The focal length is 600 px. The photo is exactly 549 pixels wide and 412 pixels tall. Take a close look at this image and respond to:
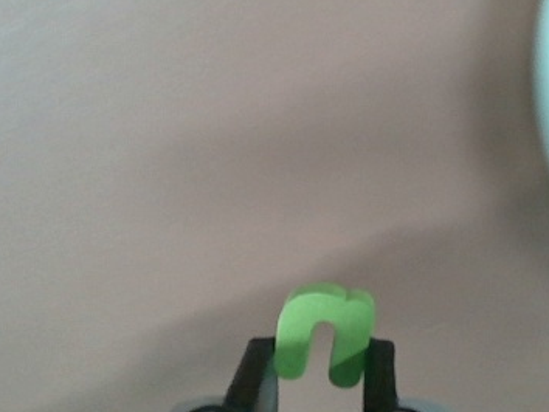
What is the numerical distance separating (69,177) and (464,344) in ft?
0.523

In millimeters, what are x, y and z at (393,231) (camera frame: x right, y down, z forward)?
(45, 10, 224)

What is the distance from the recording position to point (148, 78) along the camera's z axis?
0.207 meters

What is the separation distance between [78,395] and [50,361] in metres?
0.016

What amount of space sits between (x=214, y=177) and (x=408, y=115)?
7.3cm

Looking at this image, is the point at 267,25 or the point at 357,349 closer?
the point at 357,349

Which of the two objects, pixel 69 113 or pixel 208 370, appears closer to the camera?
pixel 69 113

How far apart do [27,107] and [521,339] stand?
7.98 inches

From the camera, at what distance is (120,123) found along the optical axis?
210 millimetres

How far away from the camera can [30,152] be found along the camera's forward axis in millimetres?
210

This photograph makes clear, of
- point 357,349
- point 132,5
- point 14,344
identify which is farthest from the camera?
point 14,344

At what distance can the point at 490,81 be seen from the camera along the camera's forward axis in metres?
0.214

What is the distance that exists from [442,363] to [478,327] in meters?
0.020

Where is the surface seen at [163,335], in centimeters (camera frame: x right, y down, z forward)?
(-3.9, 4.6, 22.6)

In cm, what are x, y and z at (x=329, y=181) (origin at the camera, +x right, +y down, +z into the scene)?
(2.0, -0.9, 21.8)

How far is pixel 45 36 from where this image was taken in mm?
203

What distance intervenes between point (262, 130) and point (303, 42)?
1.34 inches

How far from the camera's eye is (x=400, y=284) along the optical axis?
0.749 ft

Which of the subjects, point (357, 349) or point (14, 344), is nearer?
point (357, 349)

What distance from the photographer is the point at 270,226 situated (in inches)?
8.68

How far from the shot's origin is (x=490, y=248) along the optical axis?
0.228 meters

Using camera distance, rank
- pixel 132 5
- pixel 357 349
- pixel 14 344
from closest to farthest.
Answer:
pixel 357 349, pixel 132 5, pixel 14 344

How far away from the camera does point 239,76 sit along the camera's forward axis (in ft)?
0.686
